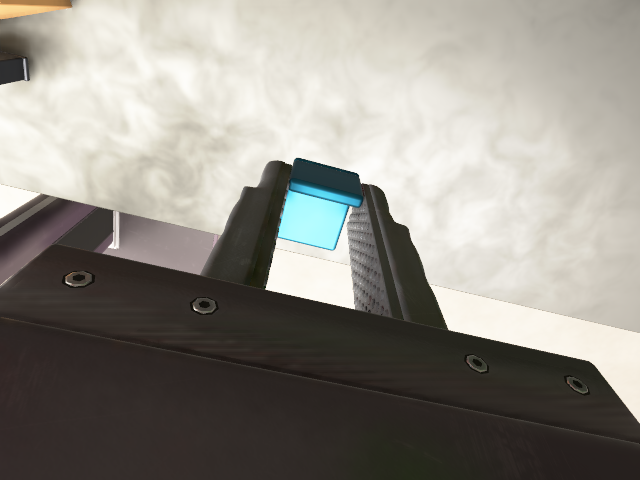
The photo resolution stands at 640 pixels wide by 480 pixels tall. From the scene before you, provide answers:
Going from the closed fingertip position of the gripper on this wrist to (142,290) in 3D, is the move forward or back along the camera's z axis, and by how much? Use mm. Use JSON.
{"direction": "back", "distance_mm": 117}

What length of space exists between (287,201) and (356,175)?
0.036 metres

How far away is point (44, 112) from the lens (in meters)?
0.510

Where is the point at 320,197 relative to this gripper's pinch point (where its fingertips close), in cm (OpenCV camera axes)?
(0.0, 0.2, -2.1)

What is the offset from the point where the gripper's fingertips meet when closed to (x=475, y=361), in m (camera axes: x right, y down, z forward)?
(0.028, 0.042, -0.111)

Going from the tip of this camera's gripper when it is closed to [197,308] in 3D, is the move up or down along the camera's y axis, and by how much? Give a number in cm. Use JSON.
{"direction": "down", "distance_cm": 3.1}

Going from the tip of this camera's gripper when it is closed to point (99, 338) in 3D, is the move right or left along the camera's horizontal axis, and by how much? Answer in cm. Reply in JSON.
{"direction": "left", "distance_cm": 3.1}

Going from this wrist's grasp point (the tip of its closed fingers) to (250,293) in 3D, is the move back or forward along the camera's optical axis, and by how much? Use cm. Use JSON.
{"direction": "back", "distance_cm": 11.1}

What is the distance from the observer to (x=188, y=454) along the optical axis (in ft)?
0.149

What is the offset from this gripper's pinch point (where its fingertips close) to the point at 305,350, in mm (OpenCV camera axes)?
(-3, 38, -119)

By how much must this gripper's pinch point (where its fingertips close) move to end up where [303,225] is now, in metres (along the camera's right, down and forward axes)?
(-0.009, 0.013, 0.015)

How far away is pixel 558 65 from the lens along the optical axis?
0.471 metres

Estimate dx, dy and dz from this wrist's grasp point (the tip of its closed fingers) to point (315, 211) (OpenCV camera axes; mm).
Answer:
(-3, 6, 11)

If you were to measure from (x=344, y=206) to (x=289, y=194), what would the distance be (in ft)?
0.090

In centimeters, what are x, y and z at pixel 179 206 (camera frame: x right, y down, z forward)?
(-20.2, -4.8, 57.1)

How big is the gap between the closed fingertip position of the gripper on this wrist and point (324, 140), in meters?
0.353

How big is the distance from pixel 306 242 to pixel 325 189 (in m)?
0.048

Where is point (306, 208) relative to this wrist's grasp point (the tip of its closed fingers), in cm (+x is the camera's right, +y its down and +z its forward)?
(-0.7, 0.4, 1.0)

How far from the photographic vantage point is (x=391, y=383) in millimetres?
64

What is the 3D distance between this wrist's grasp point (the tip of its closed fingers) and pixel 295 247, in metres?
0.419
